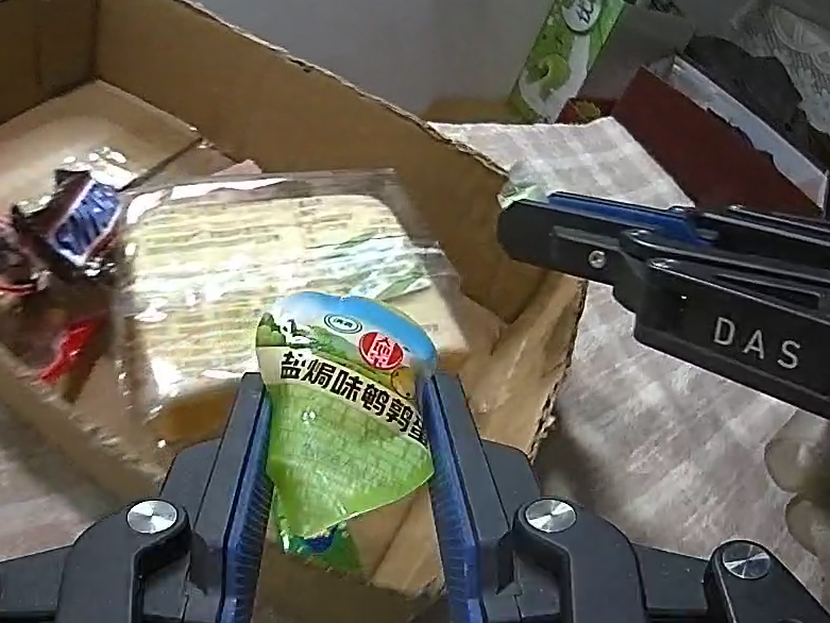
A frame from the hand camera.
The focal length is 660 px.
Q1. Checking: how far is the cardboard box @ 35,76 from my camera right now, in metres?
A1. Approximately 0.282 meters.

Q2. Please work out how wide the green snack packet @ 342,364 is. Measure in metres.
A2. Approximately 0.026 meters.

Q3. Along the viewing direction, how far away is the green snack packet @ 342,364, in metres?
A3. Approximately 0.111 meters.

